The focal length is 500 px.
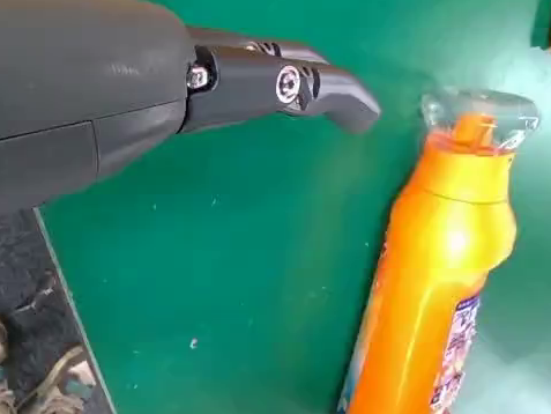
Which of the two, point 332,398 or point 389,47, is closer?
point 389,47

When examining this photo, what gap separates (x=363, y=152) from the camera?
0.961 ft

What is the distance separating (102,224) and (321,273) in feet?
0.488

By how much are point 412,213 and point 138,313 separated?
169mm

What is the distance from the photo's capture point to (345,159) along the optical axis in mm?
287

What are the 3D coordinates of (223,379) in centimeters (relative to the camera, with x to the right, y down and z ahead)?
(-3.3, 10.8, 30.4)

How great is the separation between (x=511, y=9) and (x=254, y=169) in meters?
0.192

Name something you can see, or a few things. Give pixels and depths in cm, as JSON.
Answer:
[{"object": "orange bottle", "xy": [425, 313], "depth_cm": 31.0}]

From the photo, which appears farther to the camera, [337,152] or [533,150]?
[533,150]

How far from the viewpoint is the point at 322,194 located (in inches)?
11.34

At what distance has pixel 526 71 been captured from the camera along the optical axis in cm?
34.7

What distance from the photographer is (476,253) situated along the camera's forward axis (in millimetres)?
294

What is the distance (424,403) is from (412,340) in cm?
4.9

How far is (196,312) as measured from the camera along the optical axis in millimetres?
271

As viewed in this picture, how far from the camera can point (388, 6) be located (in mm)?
260

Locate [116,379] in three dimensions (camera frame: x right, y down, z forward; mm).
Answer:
(-85, 92, 255)

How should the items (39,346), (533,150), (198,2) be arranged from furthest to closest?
(39,346), (533,150), (198,2)

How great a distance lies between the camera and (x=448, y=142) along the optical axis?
29.0 cm
